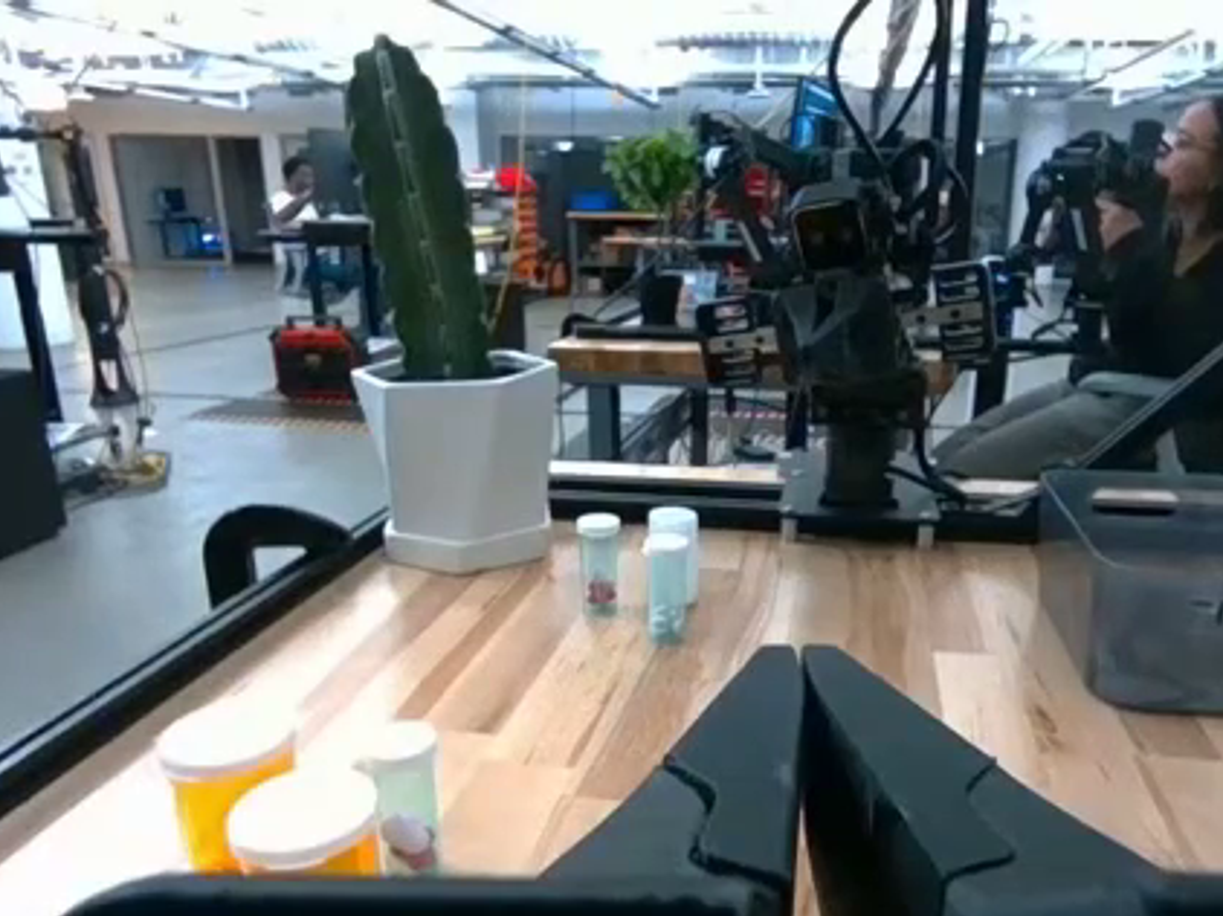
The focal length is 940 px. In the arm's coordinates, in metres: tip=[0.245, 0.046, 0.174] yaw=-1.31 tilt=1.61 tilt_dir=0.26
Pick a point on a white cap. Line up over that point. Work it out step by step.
White cap: pixel (299, 821)
Where the gripper would land: below the picture
Offset right in the picture ≈ -0.146 m
Offset up in the picture ≈ 0.156 m
Picture right, in the arm's axes = (cos(yaw), sin(yaw)) = (cos(-1.31), sin(-1.31)) = (0.258, -0.966)
Picture up, in the arm's axes = (-sin(yaw), cos(yaw)) = (0.966, 0.258)
Move = offset right * picture right + offset up * picture up = -0.146 * (0.258, -0.966) + 0.156 * (0.966, 0.258) = (0.113, 0.181) m
Goal = tip + move = (0.245, 0.046) + (0.113, 0.181) = (0.358, 0.227) m
Distance to move = sqrt(0.113^2 + 0.181^2) = 0.213 m
Lined up before the move (within 0.02 m)? 0.213 >= 0.02, so no
